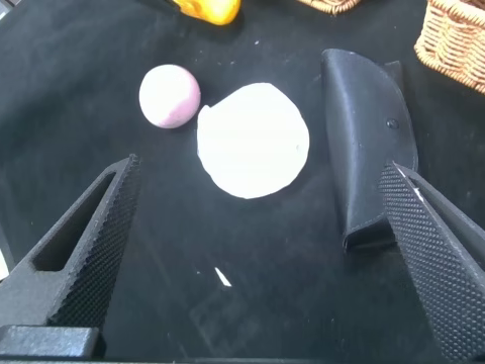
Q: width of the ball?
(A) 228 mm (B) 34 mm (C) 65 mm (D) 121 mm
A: (C)
